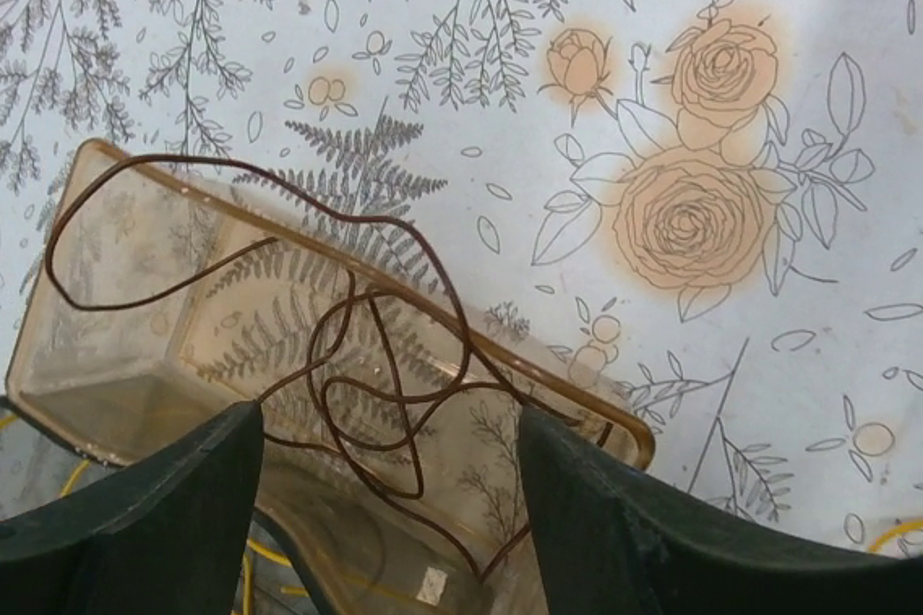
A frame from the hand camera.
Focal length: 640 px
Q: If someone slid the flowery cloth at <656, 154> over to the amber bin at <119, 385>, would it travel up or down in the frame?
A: down
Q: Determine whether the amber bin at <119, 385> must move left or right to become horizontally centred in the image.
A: right
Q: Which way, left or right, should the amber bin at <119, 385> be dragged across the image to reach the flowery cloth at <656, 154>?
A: right
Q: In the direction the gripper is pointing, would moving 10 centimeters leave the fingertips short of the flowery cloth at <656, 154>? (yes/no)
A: no
